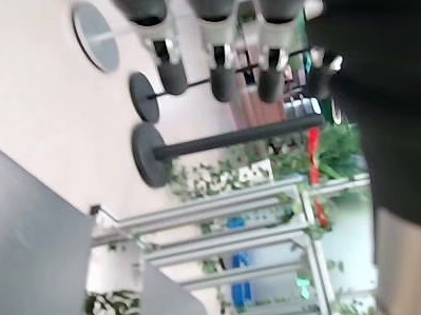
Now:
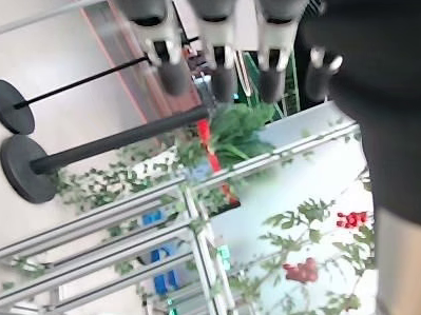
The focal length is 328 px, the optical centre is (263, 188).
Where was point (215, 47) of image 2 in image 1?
on the gripper
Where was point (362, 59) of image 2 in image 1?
on the gripper
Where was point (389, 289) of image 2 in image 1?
on the gripper
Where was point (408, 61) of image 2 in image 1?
on the gripper
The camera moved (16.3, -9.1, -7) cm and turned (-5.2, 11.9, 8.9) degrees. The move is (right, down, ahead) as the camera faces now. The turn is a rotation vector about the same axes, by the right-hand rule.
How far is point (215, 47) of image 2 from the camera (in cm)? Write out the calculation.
Same point in image 1: it moves with the camera, so can't triangulate
Depth by eye ≈ 15.6 cm
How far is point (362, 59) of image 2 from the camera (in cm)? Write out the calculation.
Same point in image 1: it moves with the camera, so can't triangulate
Depth by eye ≈ 6.7 cm
